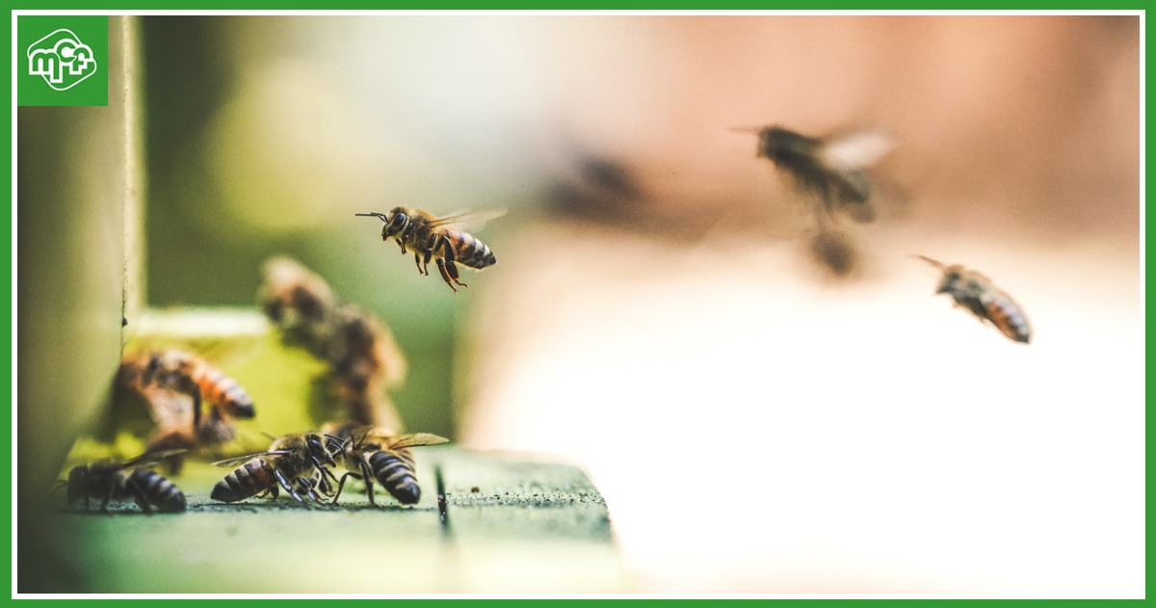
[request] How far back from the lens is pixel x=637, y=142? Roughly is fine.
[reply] 11 cm.
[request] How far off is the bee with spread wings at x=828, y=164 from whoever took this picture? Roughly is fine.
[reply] 11 cm.
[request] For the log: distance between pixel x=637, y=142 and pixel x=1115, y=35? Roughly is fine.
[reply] 5 cm.
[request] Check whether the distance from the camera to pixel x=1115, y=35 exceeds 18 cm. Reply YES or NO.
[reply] NO.
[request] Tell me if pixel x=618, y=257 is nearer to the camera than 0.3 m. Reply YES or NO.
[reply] YES.
